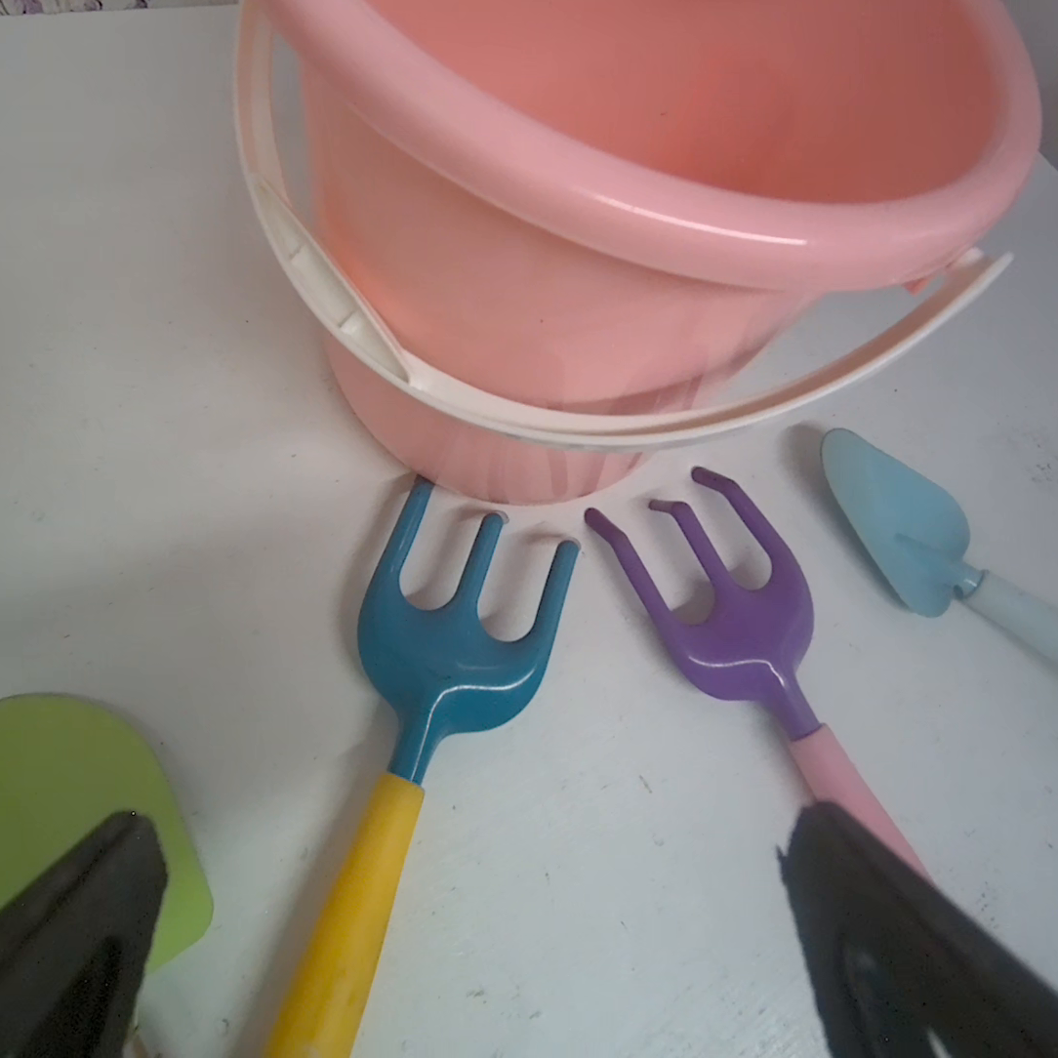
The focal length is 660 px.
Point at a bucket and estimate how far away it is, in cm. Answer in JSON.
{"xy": [662, 112], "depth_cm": 28.5}
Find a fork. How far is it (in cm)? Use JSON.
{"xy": [734, 653], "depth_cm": 26.4}
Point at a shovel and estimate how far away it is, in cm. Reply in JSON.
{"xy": [903, 514], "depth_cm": 32.4}
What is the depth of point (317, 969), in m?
0.193
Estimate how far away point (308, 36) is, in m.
0.125
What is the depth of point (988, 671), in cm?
30.9
